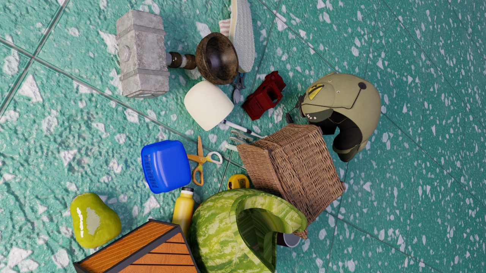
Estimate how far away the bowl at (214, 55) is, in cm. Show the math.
Endpoints: (216, 32), (216, 84)
Real span ≈ 12.5 cm
Span in the image = 84 - 32 = 52 px
Focal length ≈ 350 px
Depth = focal length × real span / span in the image = 350 × 12.5 / 52 = 84.1 cm
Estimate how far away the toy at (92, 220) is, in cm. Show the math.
Endpoints: (92, 192), (92, 248)
Real span ≈ 10.9 cm
Span in the image = 248 - 192 = 56 px
Depth = focal length × real span / span in the image = 350 × 10.9 / 56 = 68.1 cm
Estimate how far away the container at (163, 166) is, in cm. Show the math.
Endpoints: (159, 141), (172, 190)
Real span ≈ 11.4 cm
Span in the image = √((172 - 159)² + (190 - 141)²) = 51 px
Depth = focal length × real span / span in the image = 350 × 11.4 / 51 = 78.2 cm
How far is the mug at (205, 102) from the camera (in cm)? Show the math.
Endpoints: (192, 87), (222, 120)
Real span ≈ 11.2 cm
Span in the image = √((222 - 192)² + (120 - 87)²) = 45 px
Depth = focal length × real span / span in the image = 350 × 11.2 / 45 = 87.1 cm
